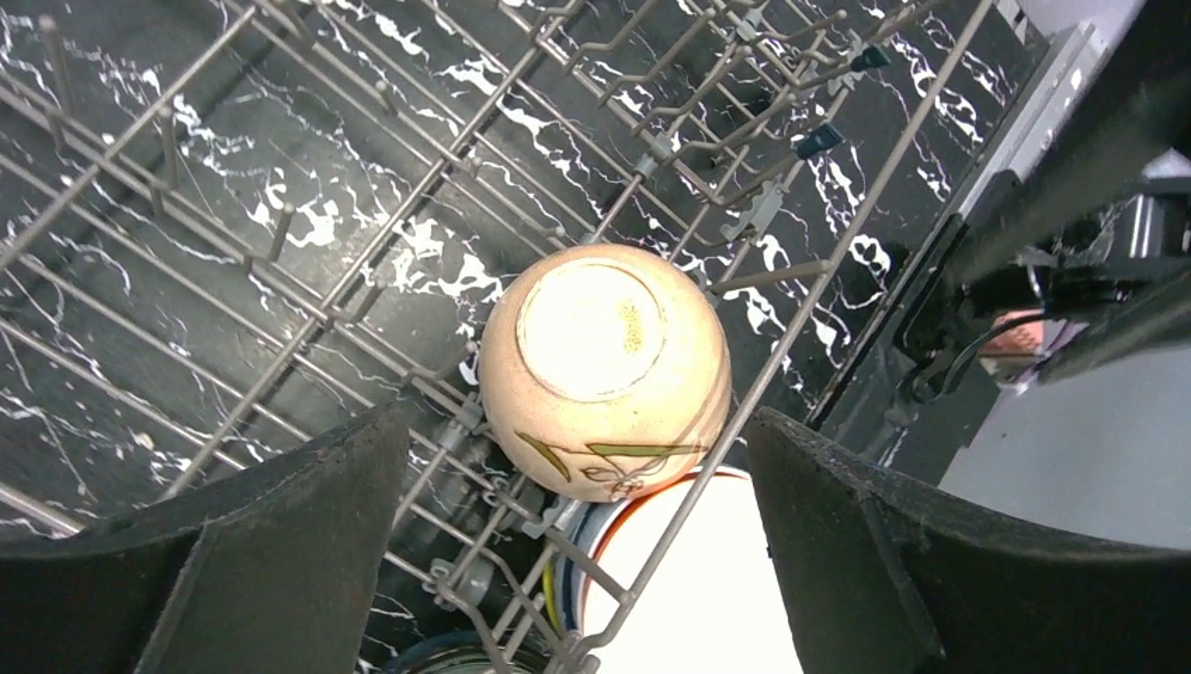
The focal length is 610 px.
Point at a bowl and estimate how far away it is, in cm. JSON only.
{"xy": [606, 368], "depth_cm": 22.6}
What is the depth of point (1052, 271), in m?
0.401
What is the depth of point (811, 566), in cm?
10.7
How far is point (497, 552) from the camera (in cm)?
33.6
